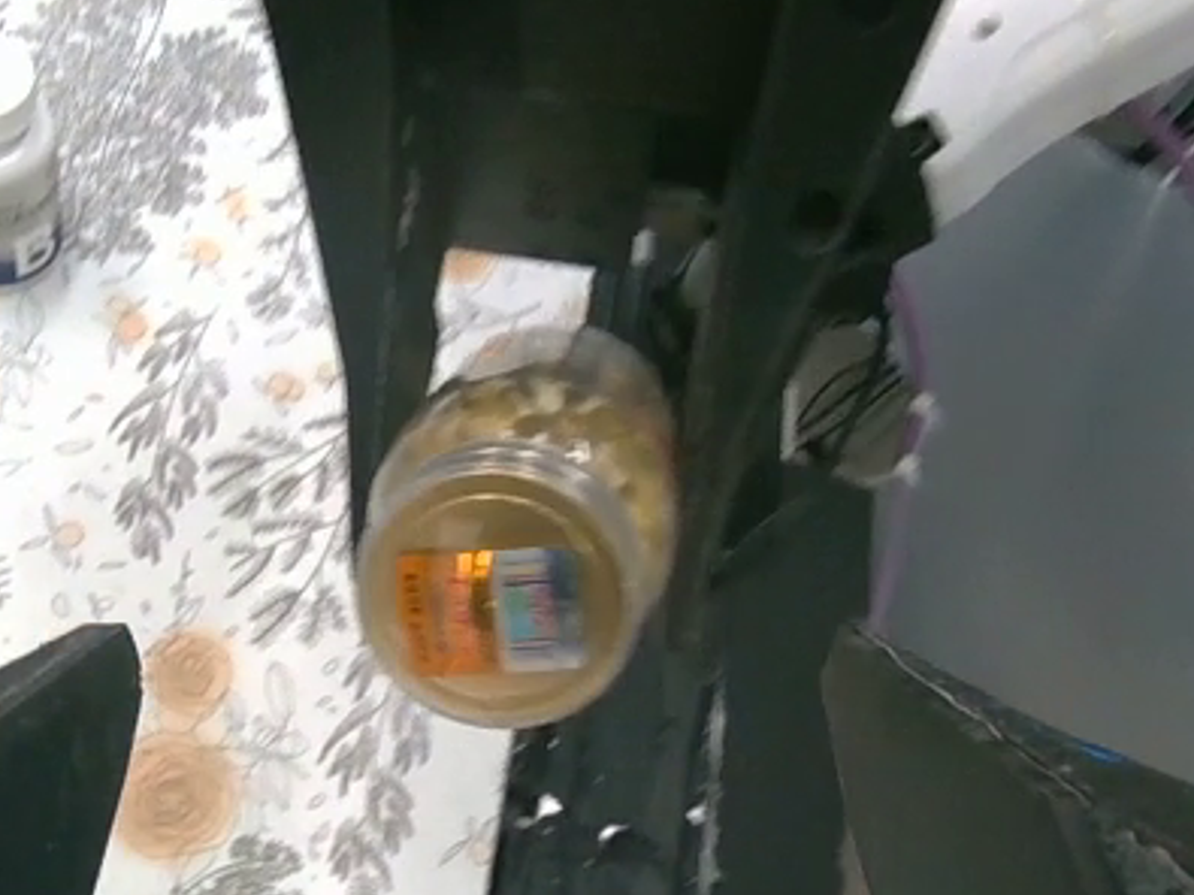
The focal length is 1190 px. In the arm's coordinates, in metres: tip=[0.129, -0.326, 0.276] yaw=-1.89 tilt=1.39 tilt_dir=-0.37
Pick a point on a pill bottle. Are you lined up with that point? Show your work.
Pill bottle: at (512, 560)
Going straight down, the gripper lands at: (443, 708)
Gap right in the picture ≈ 0.005 m
Gap up in the picture ≈ 0.015 m
Picture right, in the arm's axes = (cos(yaw), sin(yaw)) = (cos(-1.89), sin(-1.89)) = (-0.314, -0.949)
Picture up, in the arm's axes = (-sin(yaw), cos(yaw)) = (0.949, -0.314)
Move = gap right × picture right + gap up × picture up = 0.005 × (-0.314, -0.949) + 0.015 × (0.949, -0.314) = (0.013, -0.009) m
Target = tip + move = (0.129, -0.326) + (0.013, -0.009) = (0.142, -0.335) m
Length of the move = √(0.013² + (-0.009)²) = 0.016 m
Lined up (within 0.02 m)? 0.016 < 0.02, so yes
